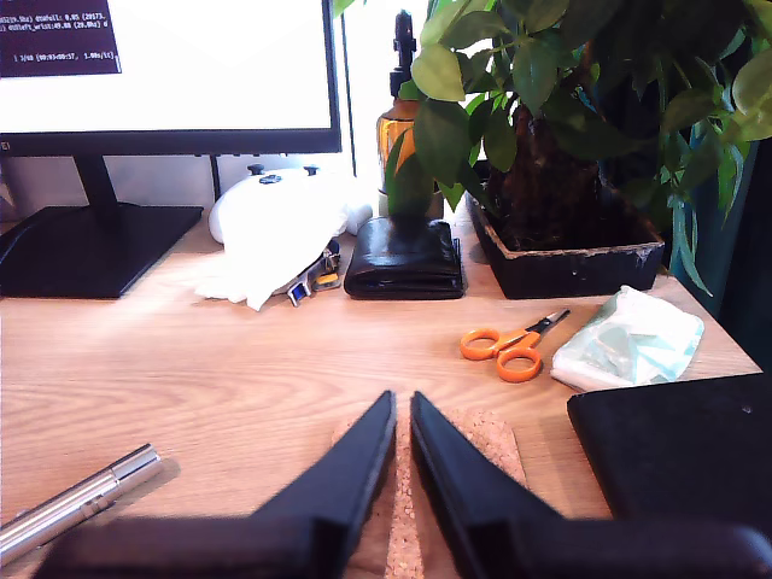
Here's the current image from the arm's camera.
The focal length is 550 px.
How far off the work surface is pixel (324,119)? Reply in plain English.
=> Its height is 5.3 inches.
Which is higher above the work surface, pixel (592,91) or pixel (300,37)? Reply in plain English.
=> Pixel (300,37) is higher.
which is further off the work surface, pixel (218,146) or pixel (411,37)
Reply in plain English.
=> Pixel (411,37) is higher.
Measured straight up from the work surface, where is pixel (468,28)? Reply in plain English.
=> It's 7.5 inches up.
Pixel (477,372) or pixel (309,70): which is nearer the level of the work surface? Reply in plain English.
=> It's pixel (477,372).
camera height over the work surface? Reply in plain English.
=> It's 9.0 inches up.
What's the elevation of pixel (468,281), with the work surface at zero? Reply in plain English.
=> It's 0.0 inches up.
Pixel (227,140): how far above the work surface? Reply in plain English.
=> It's 4.7 inches up.
